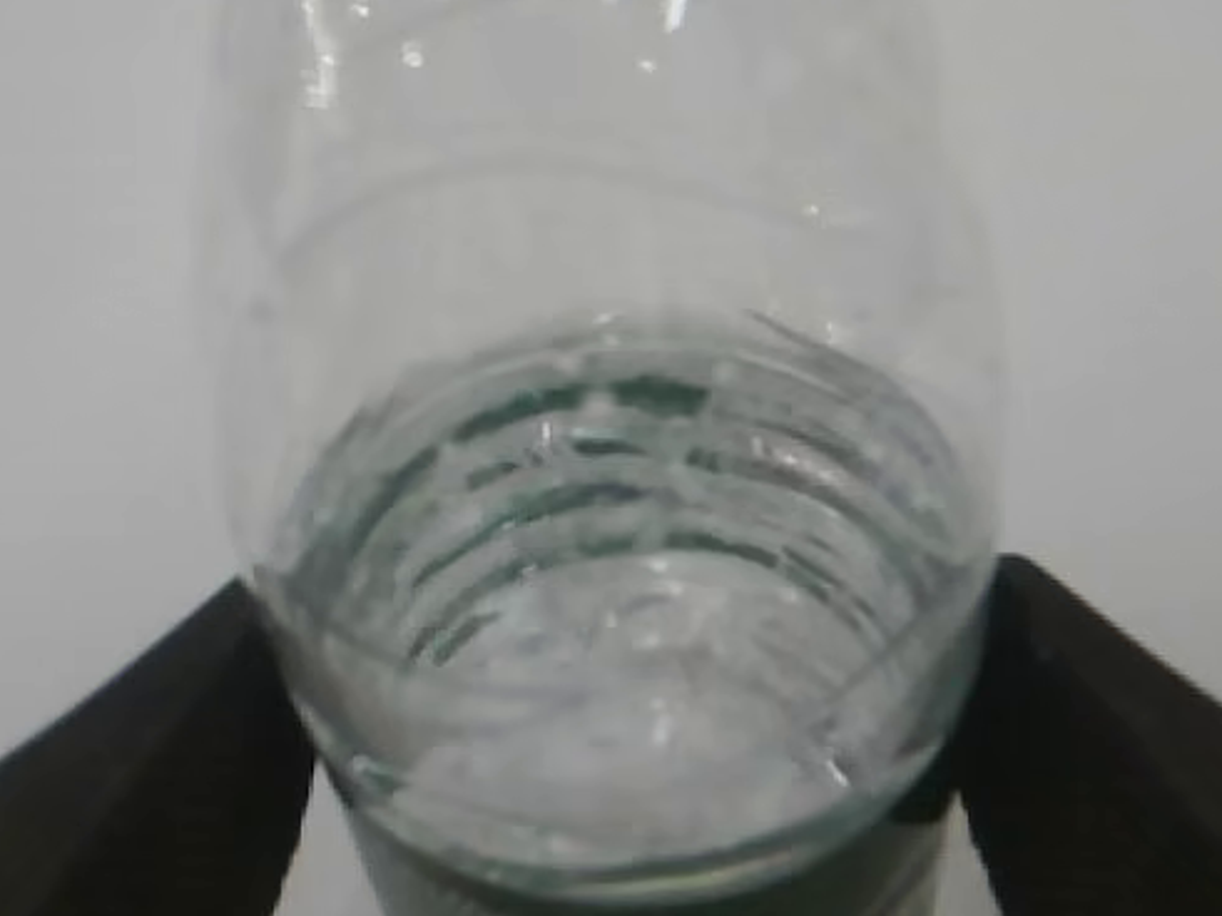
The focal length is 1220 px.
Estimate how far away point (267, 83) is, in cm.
36.0
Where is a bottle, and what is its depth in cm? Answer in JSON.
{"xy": [446, 108], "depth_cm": 34.3}
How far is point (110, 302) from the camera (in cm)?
28.3
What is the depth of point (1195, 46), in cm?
33.5
